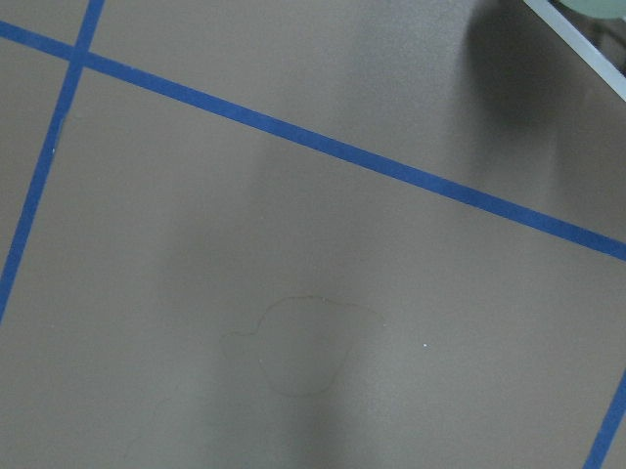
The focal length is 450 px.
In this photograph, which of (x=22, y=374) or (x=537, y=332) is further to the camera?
(x=22, y=374)

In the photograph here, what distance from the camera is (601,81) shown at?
0.885ft

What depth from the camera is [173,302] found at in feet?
0.98

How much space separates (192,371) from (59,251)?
0.396 ft

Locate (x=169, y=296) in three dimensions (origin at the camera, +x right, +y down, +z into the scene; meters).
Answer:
(-0.095, 0.042, 0.299)

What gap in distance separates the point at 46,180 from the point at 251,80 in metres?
0.15

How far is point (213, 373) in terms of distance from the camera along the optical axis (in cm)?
29.9

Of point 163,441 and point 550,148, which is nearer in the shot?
point 550,148

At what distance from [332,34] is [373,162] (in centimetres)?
8.4

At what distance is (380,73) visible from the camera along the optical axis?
0.28 m

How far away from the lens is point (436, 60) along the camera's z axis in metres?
0.28

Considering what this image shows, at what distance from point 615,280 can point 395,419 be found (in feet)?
0.53

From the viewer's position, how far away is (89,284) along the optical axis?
0.30 meters

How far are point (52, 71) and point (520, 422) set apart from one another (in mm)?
379

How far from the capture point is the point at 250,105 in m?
0.29

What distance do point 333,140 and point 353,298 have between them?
102 millimetres

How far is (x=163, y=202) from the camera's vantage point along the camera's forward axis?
296mm

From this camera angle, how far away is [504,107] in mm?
275

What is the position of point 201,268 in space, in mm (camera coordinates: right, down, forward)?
(-74, 23, 296)

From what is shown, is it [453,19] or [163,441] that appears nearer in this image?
[453,19]

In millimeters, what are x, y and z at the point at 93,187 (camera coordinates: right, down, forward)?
(-146, -30, 299)
